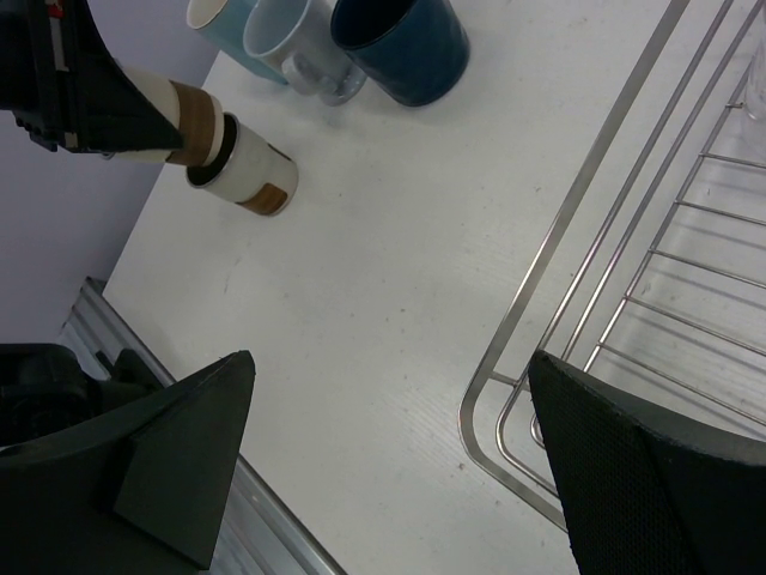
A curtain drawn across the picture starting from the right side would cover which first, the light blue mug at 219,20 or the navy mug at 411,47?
The navy mug
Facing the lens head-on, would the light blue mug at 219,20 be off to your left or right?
Right
